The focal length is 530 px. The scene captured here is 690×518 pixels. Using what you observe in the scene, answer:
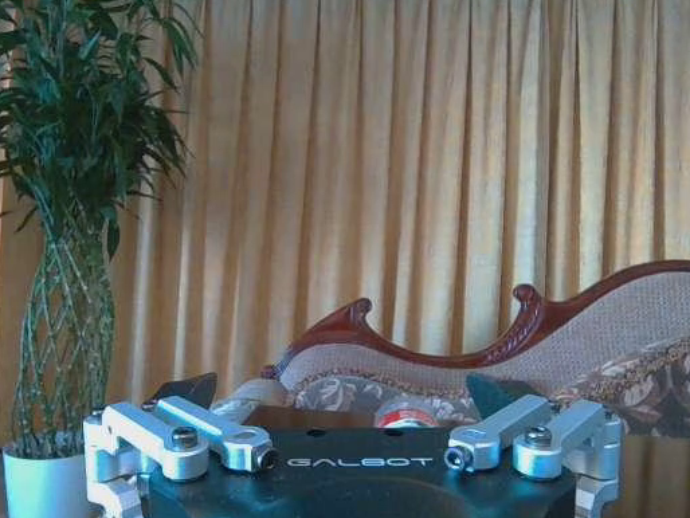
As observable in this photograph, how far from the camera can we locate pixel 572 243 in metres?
2.394

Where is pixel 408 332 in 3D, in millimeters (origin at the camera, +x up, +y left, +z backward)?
(-329, -284, -2400)

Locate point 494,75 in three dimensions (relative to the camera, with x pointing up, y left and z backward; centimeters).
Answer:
(81.7, -66.4, -238.9)

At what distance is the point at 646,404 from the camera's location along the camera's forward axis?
60.31 inches

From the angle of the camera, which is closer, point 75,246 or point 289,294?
point 75,246

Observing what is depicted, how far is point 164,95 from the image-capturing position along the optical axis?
96.97 inches

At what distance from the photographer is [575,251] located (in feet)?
7.846

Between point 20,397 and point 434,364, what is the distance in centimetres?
139.1

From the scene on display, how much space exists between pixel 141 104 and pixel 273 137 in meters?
0.731

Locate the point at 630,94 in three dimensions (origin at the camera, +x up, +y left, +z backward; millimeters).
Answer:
(726, -1255, -2390)

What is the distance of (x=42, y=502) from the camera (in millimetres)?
1663

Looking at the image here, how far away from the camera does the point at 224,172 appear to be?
2454 millimetres

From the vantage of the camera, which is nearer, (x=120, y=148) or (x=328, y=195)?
(x=120, y=148)

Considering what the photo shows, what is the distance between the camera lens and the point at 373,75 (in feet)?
7.972

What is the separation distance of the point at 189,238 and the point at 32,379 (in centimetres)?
94.1

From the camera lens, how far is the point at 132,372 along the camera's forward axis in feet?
7.955

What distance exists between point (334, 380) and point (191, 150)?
1403 mm

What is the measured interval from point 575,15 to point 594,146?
1.964ft

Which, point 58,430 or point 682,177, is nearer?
point 58,430

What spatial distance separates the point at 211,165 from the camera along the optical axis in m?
2.457

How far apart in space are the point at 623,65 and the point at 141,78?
2.058m
